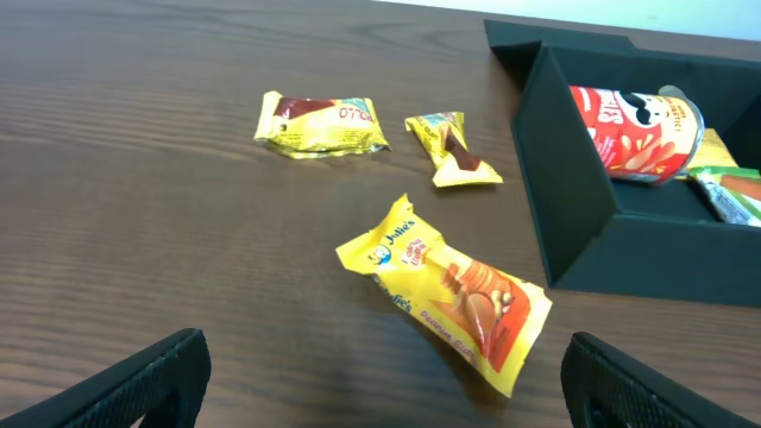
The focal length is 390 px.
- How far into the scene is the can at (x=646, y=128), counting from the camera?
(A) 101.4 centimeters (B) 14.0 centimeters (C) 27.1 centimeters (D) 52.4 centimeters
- (C) 27.1 centimeters
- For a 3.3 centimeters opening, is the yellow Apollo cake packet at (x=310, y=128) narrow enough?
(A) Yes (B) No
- (B) No
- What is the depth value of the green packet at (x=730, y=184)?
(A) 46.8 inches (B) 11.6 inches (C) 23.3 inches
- (B) 11.6 inches
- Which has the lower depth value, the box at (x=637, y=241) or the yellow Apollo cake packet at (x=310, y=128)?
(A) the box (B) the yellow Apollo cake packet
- (A) the box
